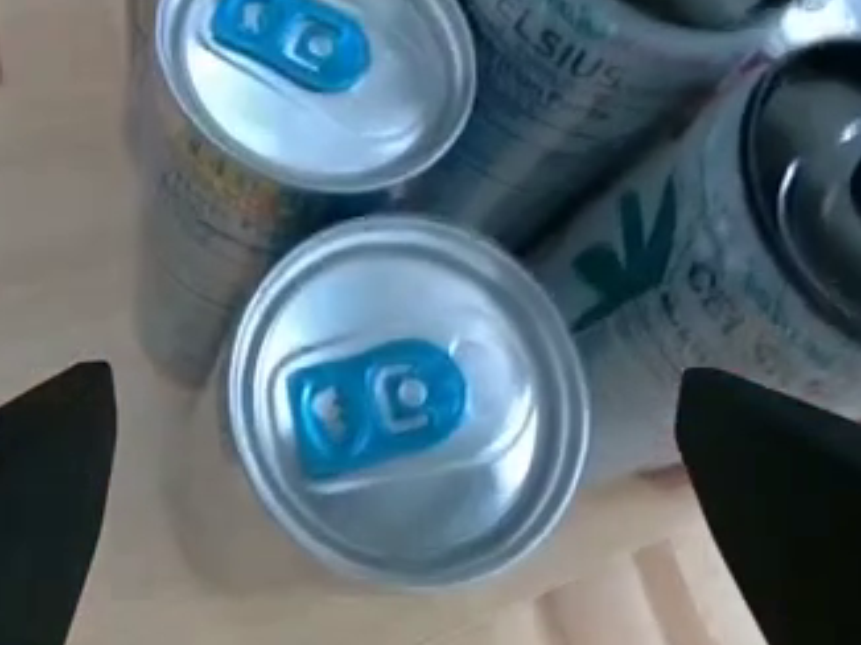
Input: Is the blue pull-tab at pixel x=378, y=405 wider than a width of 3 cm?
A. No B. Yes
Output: A.
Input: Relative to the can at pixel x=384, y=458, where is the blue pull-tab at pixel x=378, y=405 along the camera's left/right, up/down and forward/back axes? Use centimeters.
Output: Left 0.1 cm, up 0.7 cm, forward 0.3 cm
